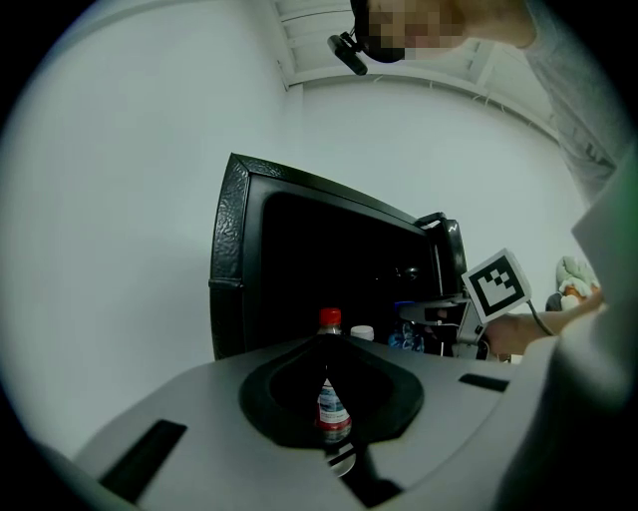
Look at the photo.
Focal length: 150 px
Input: Need the farther of pixel (411, 200) and pixel (324, 180) from the camera.
Output: pixel (411, 200)
Input: Order pixel (295, 170) and pixel (217, 139) by distance to the camera: which is closest?
Output: pixel (295, 170)
Input: What's the camera depth reading for pixel (244, 325)? A rough figure will do. Spell it out.
Output: ninety-one millimetres
Input: Measure pixel (244, 325) to pixel (276, 175), straight line. A rough figure will do. Spell it out.
Output: one hundred twenty-five millimetres
Input: depth from camera for pixel (434, 183)
A rough figure will do. Spell it out.
Output: seven hundred ten millimetres
Input: Check whether the distance from the camera to pixel (276, 175) is below 300 millimetres. Answer yes or no.
Output: yes
Input: Pixel (434, 183) and pixel (217, 139): distance? A rough figure will do. Spell it out.
Output: one thousand sixty-three millimetres
